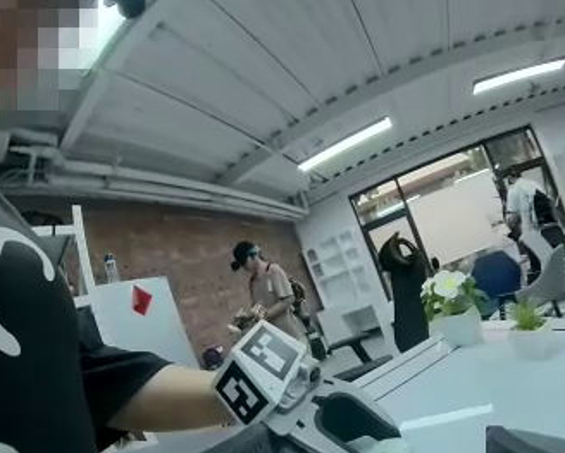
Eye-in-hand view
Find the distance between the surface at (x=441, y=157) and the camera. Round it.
389 centimeters
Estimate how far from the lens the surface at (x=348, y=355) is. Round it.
339 centimeters
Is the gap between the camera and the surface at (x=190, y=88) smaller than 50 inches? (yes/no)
no
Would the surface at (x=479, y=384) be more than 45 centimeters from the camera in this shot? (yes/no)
no
